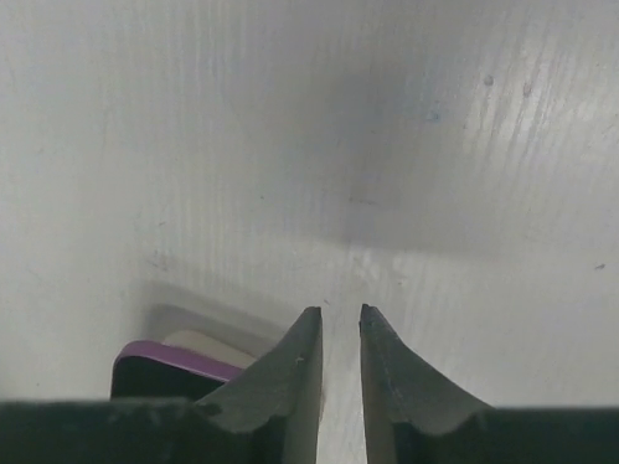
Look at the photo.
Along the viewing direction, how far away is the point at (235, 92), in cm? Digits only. 16.6
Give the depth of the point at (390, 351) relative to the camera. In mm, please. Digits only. 101
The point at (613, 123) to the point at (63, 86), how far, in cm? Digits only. 18.4
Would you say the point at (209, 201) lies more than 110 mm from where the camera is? yes
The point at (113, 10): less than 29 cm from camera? yes
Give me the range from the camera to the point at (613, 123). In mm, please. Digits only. 145
